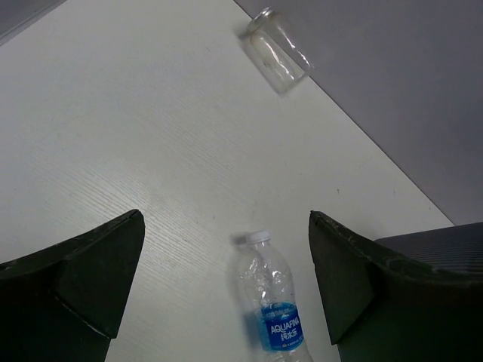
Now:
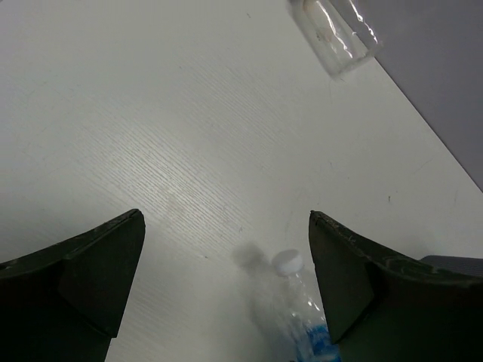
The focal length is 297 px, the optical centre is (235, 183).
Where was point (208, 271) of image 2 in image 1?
[188, 252]
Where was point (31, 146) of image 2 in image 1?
[35, 150]
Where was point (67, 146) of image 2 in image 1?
[65, 150]
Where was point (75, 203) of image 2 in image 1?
[73, 196]
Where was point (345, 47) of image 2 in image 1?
[287, 72]
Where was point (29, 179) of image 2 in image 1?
[34, 177]
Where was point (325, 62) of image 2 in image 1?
[272, 83]
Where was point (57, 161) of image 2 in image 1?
[57, 162]
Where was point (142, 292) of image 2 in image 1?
hidden
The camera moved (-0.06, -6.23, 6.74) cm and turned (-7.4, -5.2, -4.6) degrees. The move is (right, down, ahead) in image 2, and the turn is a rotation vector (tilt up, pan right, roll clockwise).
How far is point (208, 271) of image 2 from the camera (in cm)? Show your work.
In image 1: (188, 252)
Lens distortion: small
With the camera's turn undone = (188, 252) rotated by (7.4, 5.2, 4.6) degrees = (212, 209)
Parallax in y = 209 − 271 = -62 px
Pixels from centre = 209 − 183 = 26 px
Depth = (focal length × move down − pixels from centre × move ahead) ÷ parallax = (297 × (-6.23) − 26 × 6.74) ÷ (-62) = (-1850.31 − 175.24) ÷ (-62) = -2025.55 ÷ (-62) = 32.7 cm
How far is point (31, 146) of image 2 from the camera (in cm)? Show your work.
In image 1: (35, 150)
Lens distortion: small
With the camera's turn undone = (35, 150) rotated by (7.4, 5.2, 4.6) degrees = (72, 99)
Parallax in y = 99 − 146 = -47 px
Pixels from centre = 99 − 183 = -84 px
Depth = (focal length × move down − pixels from centre × move ahead) ÷ parallax = (297 × (-6.23) − (-84) × 6.74) ÷ (-47) = (-1850.31 − (-566.16)) ÷ (-47) = -1284.15 ÷ (-47) = 27.3 cm
